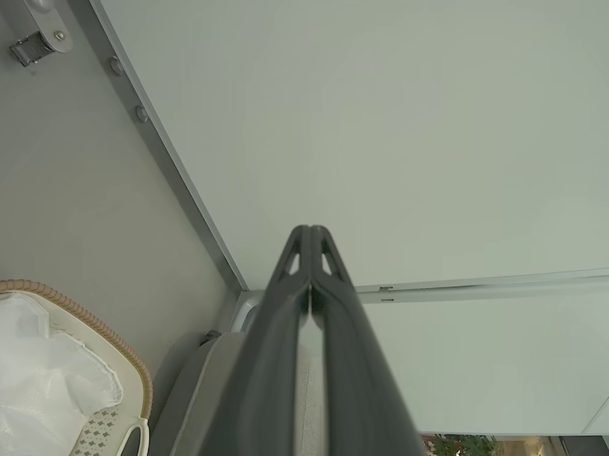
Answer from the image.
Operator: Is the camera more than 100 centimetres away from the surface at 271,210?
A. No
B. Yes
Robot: A
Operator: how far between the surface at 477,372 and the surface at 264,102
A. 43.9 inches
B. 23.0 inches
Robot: A
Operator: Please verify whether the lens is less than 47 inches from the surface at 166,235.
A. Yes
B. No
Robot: A
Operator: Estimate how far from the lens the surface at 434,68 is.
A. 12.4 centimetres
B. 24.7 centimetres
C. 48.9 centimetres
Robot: C
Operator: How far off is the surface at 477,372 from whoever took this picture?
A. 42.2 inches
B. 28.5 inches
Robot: A
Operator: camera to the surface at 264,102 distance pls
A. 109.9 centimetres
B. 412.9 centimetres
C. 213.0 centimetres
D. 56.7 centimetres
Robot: D
